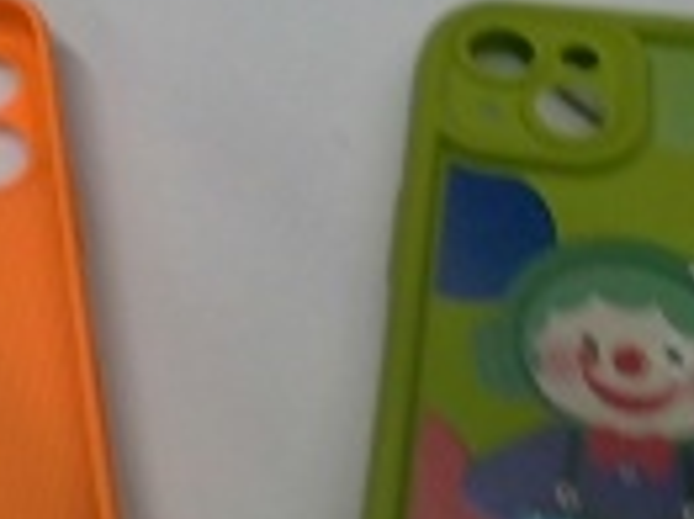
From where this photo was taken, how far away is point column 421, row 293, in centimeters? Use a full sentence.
The estimated depth of point column 421, row 293 from the camera is 20.3 centimetres.
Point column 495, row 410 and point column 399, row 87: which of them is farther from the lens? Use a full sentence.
Of the two, point column 495, row 410 and point column 399, row 87, the farther is point column 399, row 87.
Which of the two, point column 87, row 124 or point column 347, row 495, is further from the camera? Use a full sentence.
Comparing point column 347, row 495 and point column 87, row 124, the more distant object is point column 87, row 124.
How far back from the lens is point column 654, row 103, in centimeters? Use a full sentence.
The z-distance from the camera to point column 654, row 103 is 23.2 centimetres.
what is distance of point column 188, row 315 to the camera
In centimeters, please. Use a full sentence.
Measured from the camera, point column 188, row 315 is 20.9 centimetres away.
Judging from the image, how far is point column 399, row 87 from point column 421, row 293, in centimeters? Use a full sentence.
From point column 399, row 87 to point column 421, row 293 it is 5.8 centimetres.
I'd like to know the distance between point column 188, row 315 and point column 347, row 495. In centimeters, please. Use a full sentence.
The distance separating point column 188, row 315 and point column 347, row 495 is roughly 4.4 centimetres.
